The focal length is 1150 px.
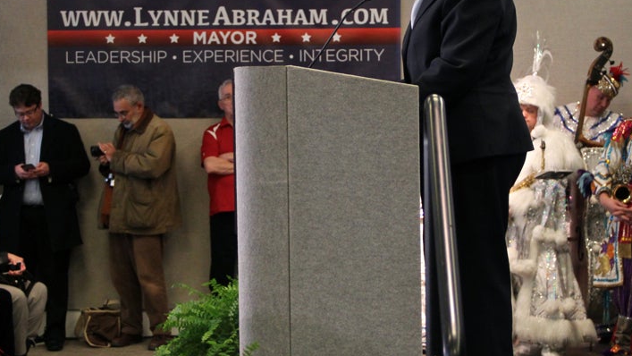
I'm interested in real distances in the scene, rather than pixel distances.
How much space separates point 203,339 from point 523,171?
390cm

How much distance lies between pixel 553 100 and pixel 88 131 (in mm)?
3092

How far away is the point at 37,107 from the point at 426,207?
5285 millimetres

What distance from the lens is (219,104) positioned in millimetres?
7481

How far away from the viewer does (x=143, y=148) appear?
7302 millimetres

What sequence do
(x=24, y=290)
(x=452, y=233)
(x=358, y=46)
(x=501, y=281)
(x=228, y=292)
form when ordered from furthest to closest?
(x=358, y=46)
(x=24, y=290)
(x=228, y=292)
(x=501, y=281)
(x=452, y=233)

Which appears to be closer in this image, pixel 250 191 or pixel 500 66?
pixel 250 191

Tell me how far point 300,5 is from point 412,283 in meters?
5.29

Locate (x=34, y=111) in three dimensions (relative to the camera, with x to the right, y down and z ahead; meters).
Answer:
(-1.81, -0.43, 7.37)

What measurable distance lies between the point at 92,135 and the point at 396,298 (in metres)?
5.56

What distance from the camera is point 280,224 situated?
2.33 meters

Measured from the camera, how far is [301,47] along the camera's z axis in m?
7.57

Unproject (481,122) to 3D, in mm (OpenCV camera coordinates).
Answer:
(433, -144, 3005)

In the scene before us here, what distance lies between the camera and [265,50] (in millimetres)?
7573

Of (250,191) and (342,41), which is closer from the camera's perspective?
(250,191)

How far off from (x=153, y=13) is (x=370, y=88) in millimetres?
5421

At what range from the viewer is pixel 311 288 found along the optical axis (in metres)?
2.36

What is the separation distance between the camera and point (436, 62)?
2.96m

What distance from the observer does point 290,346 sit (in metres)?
2.34

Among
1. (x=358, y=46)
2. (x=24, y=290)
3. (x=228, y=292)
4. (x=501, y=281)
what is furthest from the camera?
(x=358, y=46)

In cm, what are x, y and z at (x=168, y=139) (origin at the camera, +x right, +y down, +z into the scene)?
(-94, -24, 735)

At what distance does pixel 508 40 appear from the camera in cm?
311

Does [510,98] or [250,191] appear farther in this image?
[510,98]
